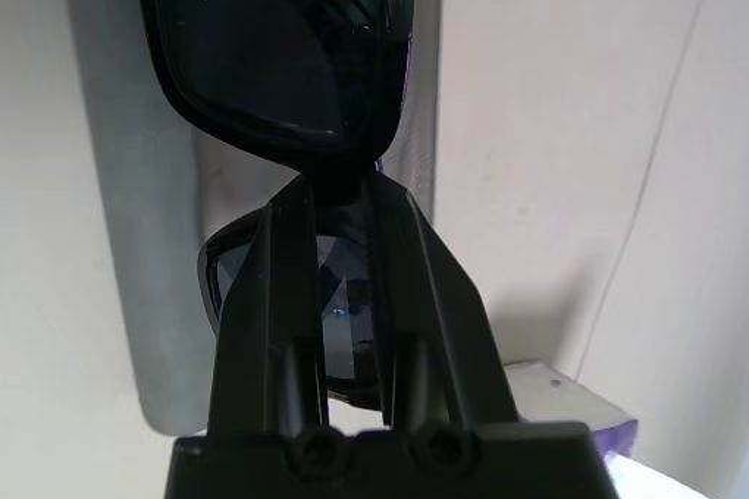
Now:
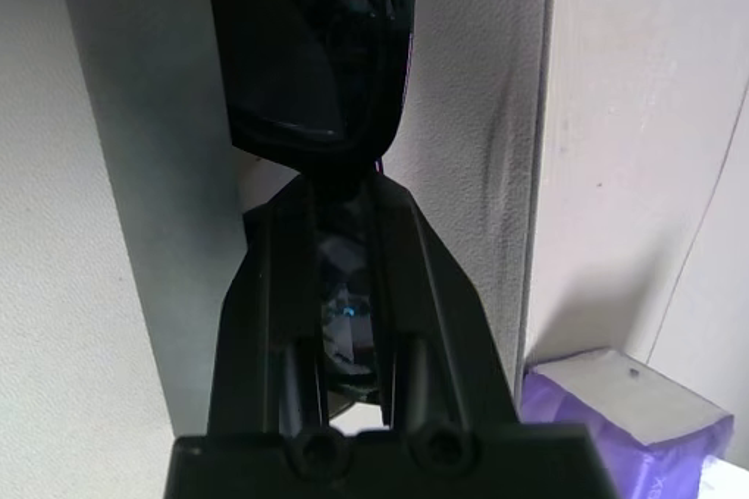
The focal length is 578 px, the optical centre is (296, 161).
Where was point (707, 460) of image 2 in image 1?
[608, 454]
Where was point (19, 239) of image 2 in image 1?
[21, 228]
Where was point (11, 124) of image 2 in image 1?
[21, 134]
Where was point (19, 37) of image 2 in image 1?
[32, 67]
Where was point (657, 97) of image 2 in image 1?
[575, 137]
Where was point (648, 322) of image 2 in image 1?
[575, 339]
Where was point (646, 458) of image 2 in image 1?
hidden
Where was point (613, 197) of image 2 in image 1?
[536, 223]
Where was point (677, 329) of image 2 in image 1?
[604, 348]
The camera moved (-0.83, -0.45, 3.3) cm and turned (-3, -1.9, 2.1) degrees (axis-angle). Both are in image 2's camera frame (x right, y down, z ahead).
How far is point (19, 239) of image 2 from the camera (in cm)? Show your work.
In image 1: (21, 228)
Lens distortion: small
Without the rotation = (21, 228) rotated by (3, 1.9, -2.1) degrees = (47, 206)
Disparity in y = 206 - 239 = -33 px
Pixels from centre = 206 - 161 = 45 px
Depth = (focal length * move down - pixels from centre * move ahead) / disparity = (578 * (-0.45) - 45 * 3.3) / (-33) = (-260.1 - 148.5) / (-33) = -408.6 / (-33) = 12.4 cm
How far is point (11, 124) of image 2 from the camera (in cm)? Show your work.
In image 1: (21, 134)
Lens distortion: small
Without the rotation = (21, 134) rotated by (3, 1.9, -2.1) degrees = (42, 114)
Disparity in x = 42 - 11 = 31 px
Pixels from centre = 42 - 296 = -254 px
Depth = (focal length * move right - pixels from centre * move ahead) / disparity = (578 * (-0.83) - (-254) * 3.3) / 31 = (-479.74 - (-838.2)) / 31 = 358.46 / 31 = 11.6 cm
